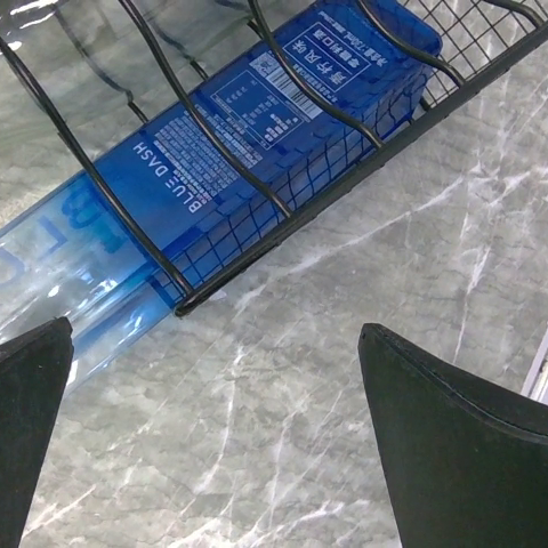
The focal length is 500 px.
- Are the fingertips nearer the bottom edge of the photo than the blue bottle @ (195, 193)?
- yes
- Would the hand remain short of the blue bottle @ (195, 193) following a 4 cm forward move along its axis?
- yes
